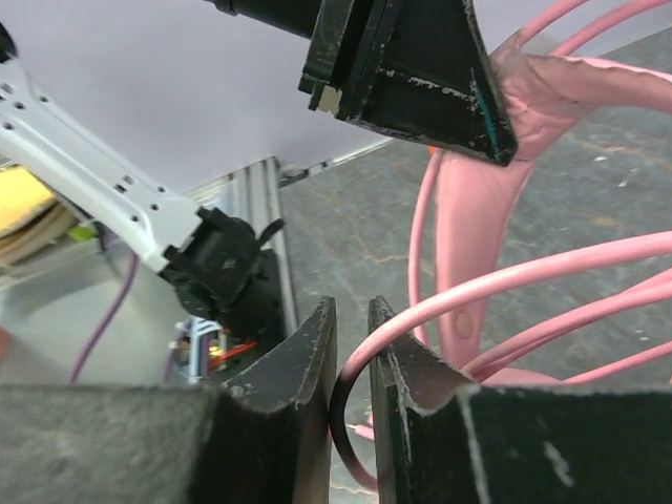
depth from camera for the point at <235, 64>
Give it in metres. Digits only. 0.63
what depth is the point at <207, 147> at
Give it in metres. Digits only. 0.71
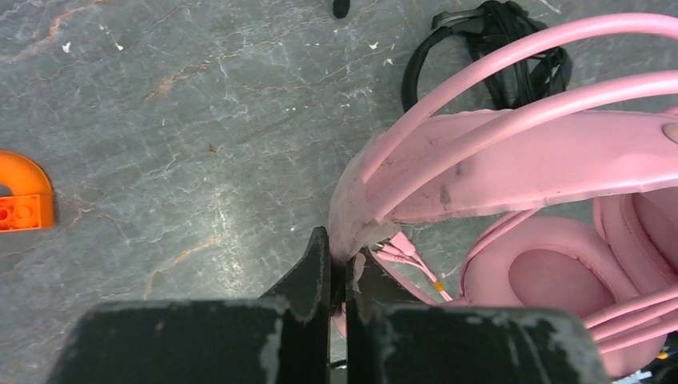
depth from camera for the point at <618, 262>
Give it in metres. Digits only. 0.19
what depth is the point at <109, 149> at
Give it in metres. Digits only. 0.35
